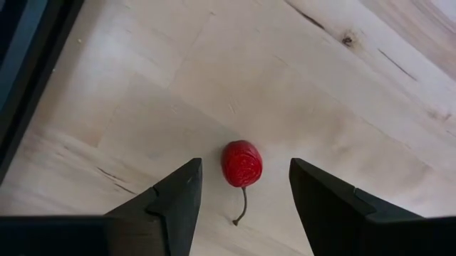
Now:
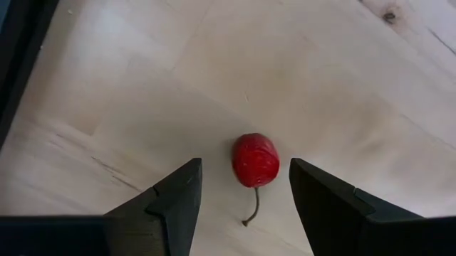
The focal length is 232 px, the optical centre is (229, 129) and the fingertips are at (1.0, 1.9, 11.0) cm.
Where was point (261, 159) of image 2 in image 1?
[247, 162]
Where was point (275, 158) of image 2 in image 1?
[258, 161]
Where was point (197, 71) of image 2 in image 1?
[189, 88]
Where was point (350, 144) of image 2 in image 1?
[322, 147]
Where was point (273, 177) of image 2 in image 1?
[257, 178]
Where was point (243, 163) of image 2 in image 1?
[231, 166]
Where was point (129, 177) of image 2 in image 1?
[129, 184]
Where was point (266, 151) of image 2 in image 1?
[250, 155]
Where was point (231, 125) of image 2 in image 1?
[219, 134]
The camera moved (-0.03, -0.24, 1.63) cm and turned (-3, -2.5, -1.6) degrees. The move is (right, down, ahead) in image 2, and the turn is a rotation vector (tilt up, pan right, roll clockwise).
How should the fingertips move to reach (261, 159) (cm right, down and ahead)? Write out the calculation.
In image 1: (247, 162)
Lens distortion: small, but the shift is too small to rely on once the turn is undone
Estimated depth ≈ 9.9 cm
Right of the camera = (x - centre x) × depth / focal length = (261 - 229) × 9.9 / 232 = 1.4 cm
Down from the camera = (y - centre y) × depth / focal length = (159 - 129) × 9.9 / 232 = 1.3 cm
Offset = (right, down, depth) - fingertips = (1.4, 1.3, 9.9) - (1.0, 1.9, 11.0) = (0.4, -0.6, -1.1) cm
Would the fingertips close on that exact spot? yes
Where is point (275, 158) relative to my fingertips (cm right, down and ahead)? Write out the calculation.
In image 1: (258, 161)
Lens distortion: small
Corrected for the turn = (258, 161) rotated by (3, 2.5, 1.6) degrees = (267, 150)
Parallax in x = 267 - 275 = -8 px, too small to triangulate
Estimated depth ≈ 10.2 cm
Right of the camera = (x - centre x) × depth / focal length = (275 - 229) × 10.2 / 232 = 2.0 cm
Down from the camera = (y - centre y) × depth / focal length = (158 - 129) × 10.2 / 232 = 1.3 cm
Offset = (right, down, depth) - fingertips = (2.0, 1.3, 10.2) - (1.0, 1.9, 11.0) = (1.0, -0.6, -0.8) cm
Would the fingertips close on that exact spot? yes
